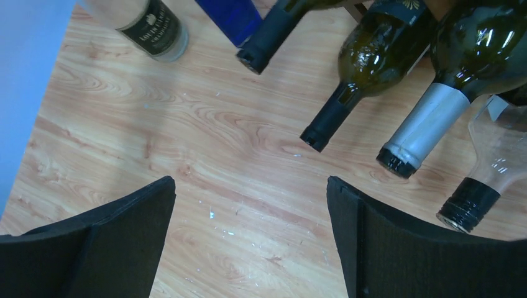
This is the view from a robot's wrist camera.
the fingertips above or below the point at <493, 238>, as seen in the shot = Above.
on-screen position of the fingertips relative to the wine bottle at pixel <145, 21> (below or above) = Below.
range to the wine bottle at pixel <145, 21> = 386 millimeters.
